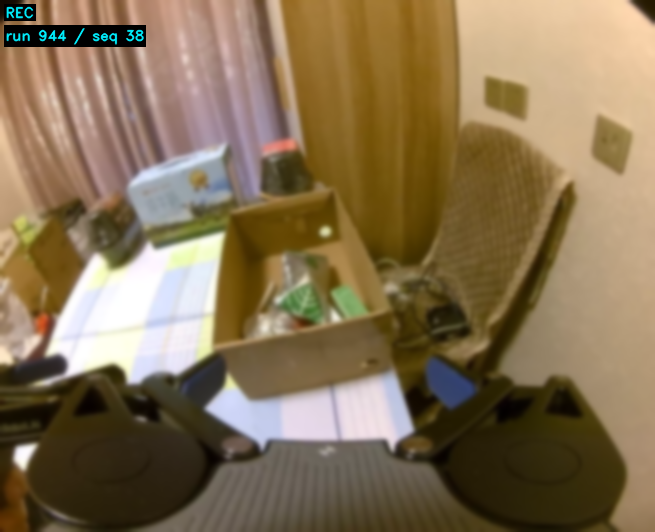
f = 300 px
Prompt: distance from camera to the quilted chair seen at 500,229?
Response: roughly 0.693 m

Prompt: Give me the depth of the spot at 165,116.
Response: roughly 1.312 m

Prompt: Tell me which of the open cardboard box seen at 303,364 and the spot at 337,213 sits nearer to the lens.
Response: the open cardboard box seen at 303,364

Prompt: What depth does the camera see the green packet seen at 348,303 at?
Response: roughly 0.462 m

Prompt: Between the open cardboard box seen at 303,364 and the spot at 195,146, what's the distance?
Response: roughly 1.596 m

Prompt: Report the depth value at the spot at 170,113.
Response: roughly 1.322 m

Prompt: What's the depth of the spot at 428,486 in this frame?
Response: roughly 0.045 m

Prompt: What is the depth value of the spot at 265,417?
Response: roughly 0.402 m

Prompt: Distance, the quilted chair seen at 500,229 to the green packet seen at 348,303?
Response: roughly 0.503 m

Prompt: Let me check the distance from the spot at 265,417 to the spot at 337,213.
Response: roughly 0.414 m

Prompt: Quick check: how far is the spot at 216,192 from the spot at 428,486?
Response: roughly 0.764 m

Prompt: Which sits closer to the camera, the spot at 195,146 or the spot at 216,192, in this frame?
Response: the spot at 216,192

